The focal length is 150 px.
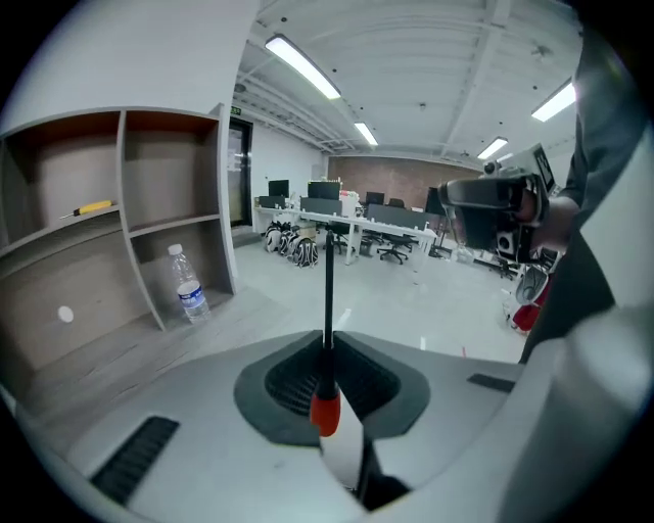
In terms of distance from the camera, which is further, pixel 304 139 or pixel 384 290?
pixel 304 139

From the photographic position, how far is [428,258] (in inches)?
129.75

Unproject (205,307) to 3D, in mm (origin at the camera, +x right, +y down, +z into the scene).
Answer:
(-355, 148, 377)

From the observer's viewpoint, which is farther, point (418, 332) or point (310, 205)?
point (310, 205)

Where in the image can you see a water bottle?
[189,289]

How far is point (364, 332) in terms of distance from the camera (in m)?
1.31

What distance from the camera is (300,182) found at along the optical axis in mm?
4290

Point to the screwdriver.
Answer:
(324, 410)

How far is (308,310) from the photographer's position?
153.9cm

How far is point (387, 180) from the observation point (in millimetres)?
4302

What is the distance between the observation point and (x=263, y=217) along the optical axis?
3.49 metres

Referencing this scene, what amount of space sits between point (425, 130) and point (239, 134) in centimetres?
407.0

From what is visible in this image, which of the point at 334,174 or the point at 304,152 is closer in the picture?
the point at 304,152

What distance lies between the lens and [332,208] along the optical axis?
2.41 m

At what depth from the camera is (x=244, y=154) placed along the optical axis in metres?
2.74

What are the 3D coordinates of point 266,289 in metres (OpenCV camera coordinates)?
(-0.727, 0.383, 1.790)

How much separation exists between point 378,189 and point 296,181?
255.6 cm

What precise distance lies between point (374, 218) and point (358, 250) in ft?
3.20

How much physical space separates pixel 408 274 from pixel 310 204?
2101mm
